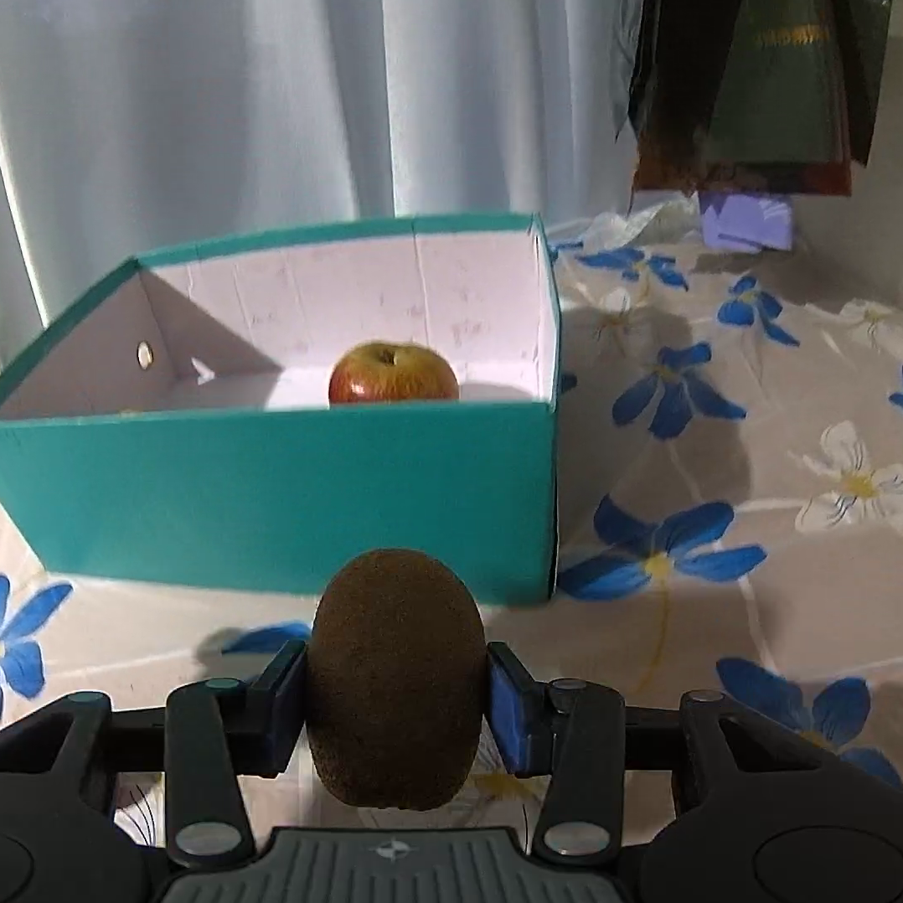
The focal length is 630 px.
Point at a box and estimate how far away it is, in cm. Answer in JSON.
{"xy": [167, 436], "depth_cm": 23.6}
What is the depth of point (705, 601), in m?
0.257
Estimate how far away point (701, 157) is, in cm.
34.5
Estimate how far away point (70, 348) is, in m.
0.351
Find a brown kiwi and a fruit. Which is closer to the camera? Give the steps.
Brown kiwi: at (395, 682), depth: about 11.1 cm
Fruit: at (373, 372), depth: about 33.0 cm
Compare the depths: 11.1 < 33.0
Closer to the camera: brown kiwi
